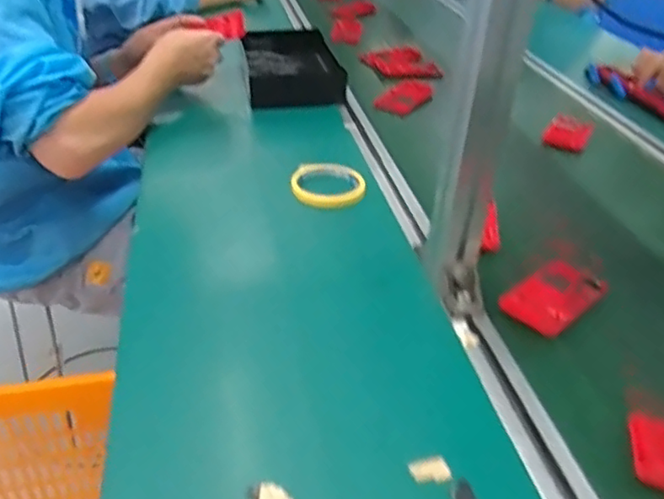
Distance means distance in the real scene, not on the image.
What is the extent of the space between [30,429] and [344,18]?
1.046 m

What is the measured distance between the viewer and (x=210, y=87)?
1.030 m

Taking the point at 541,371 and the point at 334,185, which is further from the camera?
the point at 334,185

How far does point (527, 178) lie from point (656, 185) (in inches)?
7.68

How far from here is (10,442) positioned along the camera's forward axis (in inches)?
37.88

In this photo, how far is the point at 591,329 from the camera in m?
0.581

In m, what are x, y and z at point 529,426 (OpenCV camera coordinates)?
(0.157, 0.141, 0.493)

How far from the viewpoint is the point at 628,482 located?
456 millimetres

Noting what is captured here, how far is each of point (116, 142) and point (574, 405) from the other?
0.648 m

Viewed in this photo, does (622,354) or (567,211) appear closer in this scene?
(622,354)

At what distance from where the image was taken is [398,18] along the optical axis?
58.55 inches

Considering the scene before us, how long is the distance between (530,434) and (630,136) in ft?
2.045

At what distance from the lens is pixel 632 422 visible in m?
0.489

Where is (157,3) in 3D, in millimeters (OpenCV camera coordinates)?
(-373, -527, 1328)

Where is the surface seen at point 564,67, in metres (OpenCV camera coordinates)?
(0.708, -0.554, 1.889)

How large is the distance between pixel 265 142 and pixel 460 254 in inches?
16.78

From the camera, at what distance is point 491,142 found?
540mm

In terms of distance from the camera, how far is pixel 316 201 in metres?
0.749

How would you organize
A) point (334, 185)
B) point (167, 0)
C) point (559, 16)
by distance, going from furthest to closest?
point (559, 16)
point (167, 0)
point (334, 185)

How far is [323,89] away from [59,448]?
0.713m

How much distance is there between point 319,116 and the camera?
950 mm

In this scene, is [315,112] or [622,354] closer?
[622,354]

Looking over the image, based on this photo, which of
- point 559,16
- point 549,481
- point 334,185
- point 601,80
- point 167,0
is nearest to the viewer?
point 549,481
